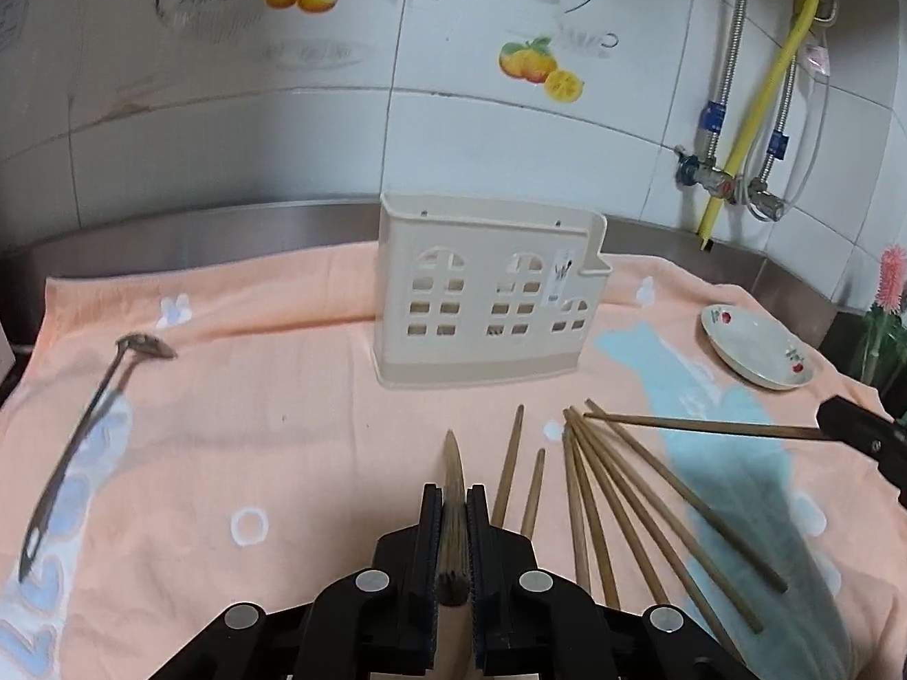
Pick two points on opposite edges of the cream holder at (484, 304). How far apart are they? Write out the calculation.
True size ≈ 15.4 cm
Edges: (489, 382), (496, 200)
Size in pixels = √((496 - 489)² + (382 - 200)²) = 182 px
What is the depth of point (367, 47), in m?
0.28
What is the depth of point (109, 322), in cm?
32.2
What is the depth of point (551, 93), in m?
0.35
